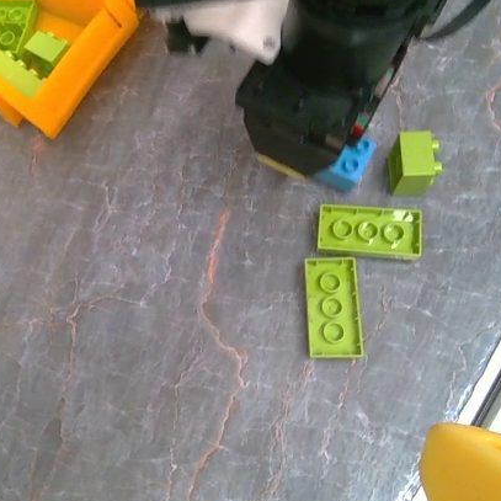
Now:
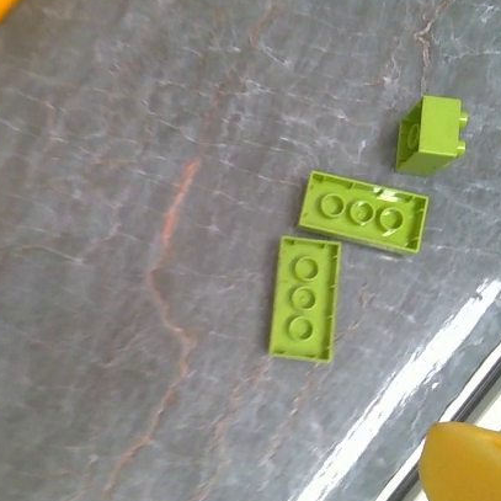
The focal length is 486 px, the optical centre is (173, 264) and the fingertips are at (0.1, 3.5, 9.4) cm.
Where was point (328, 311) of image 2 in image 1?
[354, 314]
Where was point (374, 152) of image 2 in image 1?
[371, 182]
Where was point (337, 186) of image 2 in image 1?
[344, 213]
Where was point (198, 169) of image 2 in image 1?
[229, 217]
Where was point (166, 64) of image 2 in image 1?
[192, 142]
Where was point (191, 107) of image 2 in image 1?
[216, 171]
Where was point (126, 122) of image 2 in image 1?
[166, 190]
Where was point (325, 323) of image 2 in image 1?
[353, 324]
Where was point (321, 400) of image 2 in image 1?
[363, 392]
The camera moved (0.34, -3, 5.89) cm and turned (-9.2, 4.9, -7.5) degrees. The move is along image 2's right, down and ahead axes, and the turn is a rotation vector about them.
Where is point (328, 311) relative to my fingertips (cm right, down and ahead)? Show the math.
Match in image 1: (354, 314)
Lens distortion: small
With the camera's turn undone = (354, 314) rotated by (9.2, -4.9, 7.5) degrees = (304, 255)
Disparity in y = 255 - 311 = -56 px
Pixels from centre = 255 - 264 = -9 px
Depth = (focal length × move down - pixels from centre × move ahead) / disparity = (486 × (-3) - (-9) × 5.89) / (-56) = (-1458 - (-53.01)) / (-56) = -1404.99 / (-56) = 25.1 cm
Right of the camera = (x - centre x) × depth / focal length = (328 - 173) × 25.1 / 486 = 8.0 cm
Down from the camera = (y - centre y) × depth / focal length = (311 - 264) × 25.1 / 486 = 2.4 cm
From the fingertips = (right, down, depth) - fingertips = (8.0, 2.4, 25.1) - (0.1, 3.5, 9.4) = (7.9, -1.1, 15.7) cm
Between the fingers? no
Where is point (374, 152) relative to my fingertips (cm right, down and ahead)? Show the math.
Match in image 1: (371, 182)
Lens distortion: small
With the camera's turn undone = (371, 182) rotated by (9.2, -4.9, 7.5) degrees = (344, 128)
Disparity in x = 344 - 374 = -30 px
Pixels from centre = 344 - 173 = 171 px
Depth = (focal length × move right - pixels from centre × move ahead) / disparity = (486 × 0.34 - 171 × 5.89) / (-30) = (165.24 - 1007.19) / (-30) = -841.95 / (-30) = 28.1 cm
Right of the camera ≈ 11.8 cm
Down from the camera ≈ -6.6 cm
From the fingertips = (right, down, depth) - fingertips = (11.8, -6.6, 28.1) - (0.1, 3.5, 9.4) = (11.7, -10.1, 18.7) cm
Between the fingers? no
